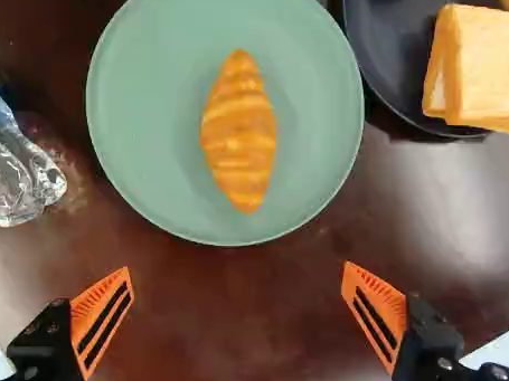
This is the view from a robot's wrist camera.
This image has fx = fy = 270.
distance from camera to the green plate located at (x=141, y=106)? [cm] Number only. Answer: 24.7
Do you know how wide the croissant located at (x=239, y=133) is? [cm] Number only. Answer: 6.5
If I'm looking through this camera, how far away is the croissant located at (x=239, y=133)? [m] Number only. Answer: 0.218
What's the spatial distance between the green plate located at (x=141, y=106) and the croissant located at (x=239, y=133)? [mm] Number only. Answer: 101
